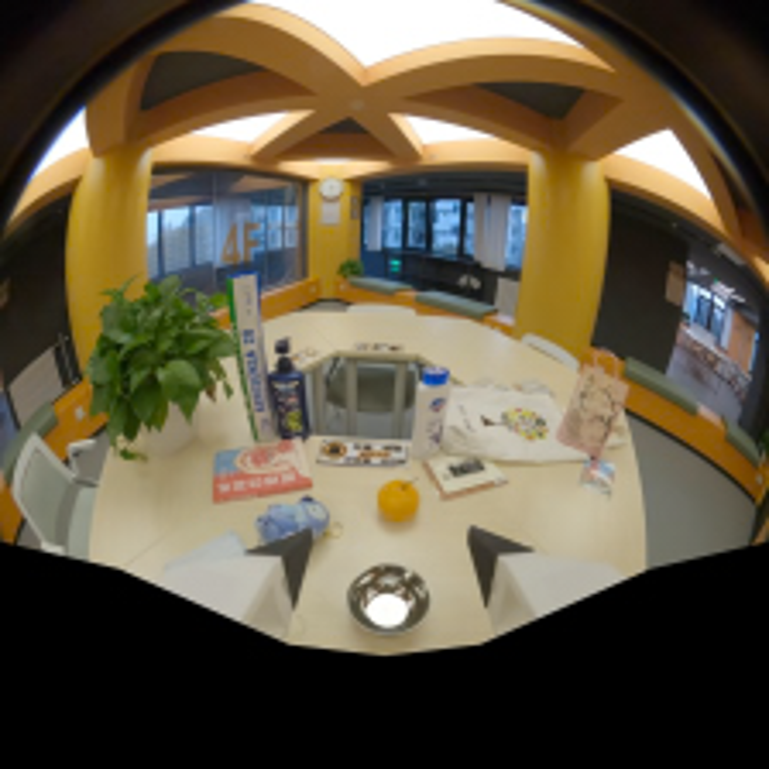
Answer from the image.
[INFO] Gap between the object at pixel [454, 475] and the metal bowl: 22 cm
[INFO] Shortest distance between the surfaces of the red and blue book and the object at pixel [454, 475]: 23 cm
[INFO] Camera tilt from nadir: 62 degrees
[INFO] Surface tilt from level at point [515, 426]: 1 degree
